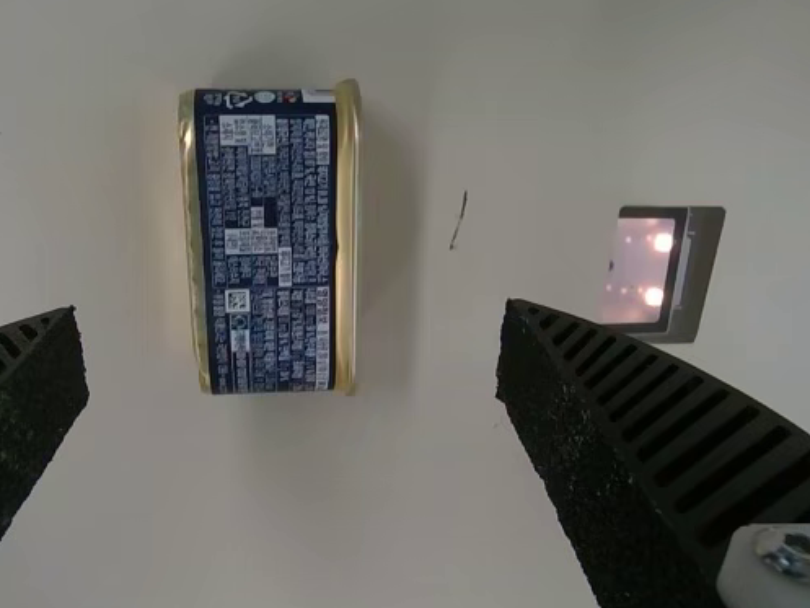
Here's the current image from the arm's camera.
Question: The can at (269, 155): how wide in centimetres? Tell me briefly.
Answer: Looks like 4.9 cm.

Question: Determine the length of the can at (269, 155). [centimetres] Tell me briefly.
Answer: About 8.9 cm, I think.

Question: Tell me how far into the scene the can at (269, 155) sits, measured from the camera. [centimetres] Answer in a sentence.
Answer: It's 17.9 cm away.

